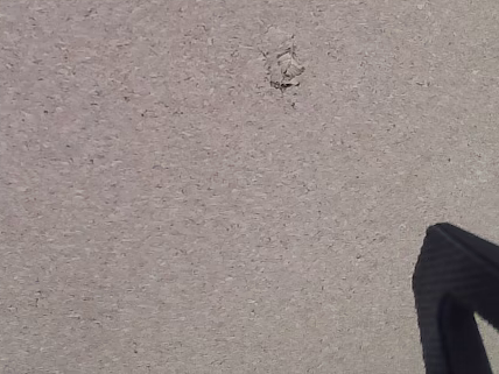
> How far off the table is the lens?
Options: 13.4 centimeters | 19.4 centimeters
19.4 centimeters
